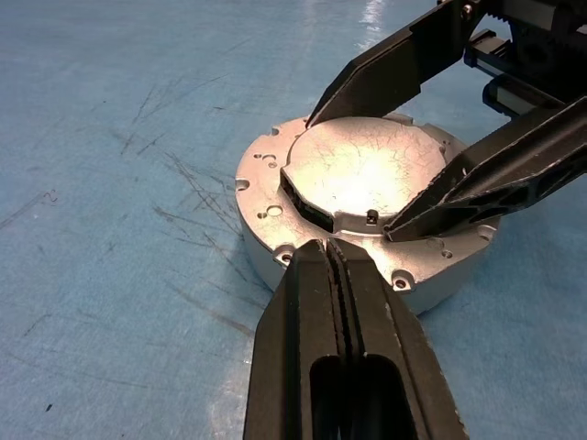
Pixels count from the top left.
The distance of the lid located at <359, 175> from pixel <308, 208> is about 0.023 m.
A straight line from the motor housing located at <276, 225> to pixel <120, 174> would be 0.105 m long.
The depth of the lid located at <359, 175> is 0.126 m.
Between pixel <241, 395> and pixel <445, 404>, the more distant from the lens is pixel <241, 395>.
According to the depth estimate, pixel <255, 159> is 0.140 m from the camera.
